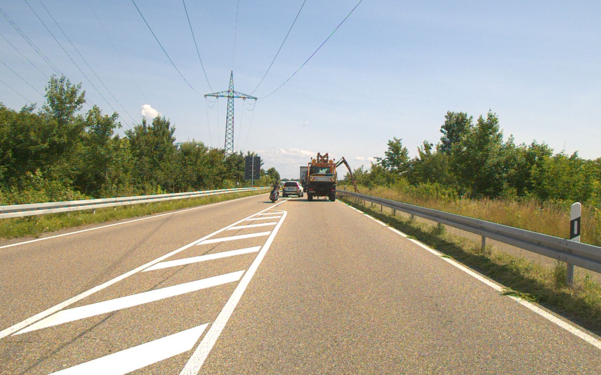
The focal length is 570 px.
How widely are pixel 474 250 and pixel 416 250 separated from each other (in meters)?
1.27

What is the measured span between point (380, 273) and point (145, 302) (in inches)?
157

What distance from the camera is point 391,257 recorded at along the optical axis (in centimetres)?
1169

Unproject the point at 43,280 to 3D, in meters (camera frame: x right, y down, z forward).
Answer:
(-3.85, 1.32, 8.61)

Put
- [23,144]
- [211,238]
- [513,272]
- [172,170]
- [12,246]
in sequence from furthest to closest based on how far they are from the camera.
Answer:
[172,170] > [23,144] > [211,238] > [12,246] > [513,272]

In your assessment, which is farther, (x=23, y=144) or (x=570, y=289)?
(x=23, y=144)

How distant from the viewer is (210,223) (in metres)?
20.3

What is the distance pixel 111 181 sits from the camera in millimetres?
40934

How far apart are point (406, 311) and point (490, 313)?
98cm

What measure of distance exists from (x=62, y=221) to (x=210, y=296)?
34.6ft

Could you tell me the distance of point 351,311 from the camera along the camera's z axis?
6821 mm

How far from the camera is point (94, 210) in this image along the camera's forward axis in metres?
20.1

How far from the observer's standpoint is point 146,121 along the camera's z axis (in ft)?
183

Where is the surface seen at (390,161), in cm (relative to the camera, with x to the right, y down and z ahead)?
(1083, -294, 6902)

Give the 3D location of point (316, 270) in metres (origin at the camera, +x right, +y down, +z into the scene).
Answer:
(0.28, 1.37, 9.99)

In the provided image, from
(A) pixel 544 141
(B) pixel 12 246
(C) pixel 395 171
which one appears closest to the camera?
(B) pixel 12 246

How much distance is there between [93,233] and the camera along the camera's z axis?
15944 millimetres

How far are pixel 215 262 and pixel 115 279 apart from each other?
2397 millimetres

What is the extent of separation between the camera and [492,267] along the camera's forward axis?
33.0 ft

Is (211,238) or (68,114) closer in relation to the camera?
(211,238)

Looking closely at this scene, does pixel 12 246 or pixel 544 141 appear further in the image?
pixel 544 141

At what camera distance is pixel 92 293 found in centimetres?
768

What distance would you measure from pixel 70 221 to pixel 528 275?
528 inches
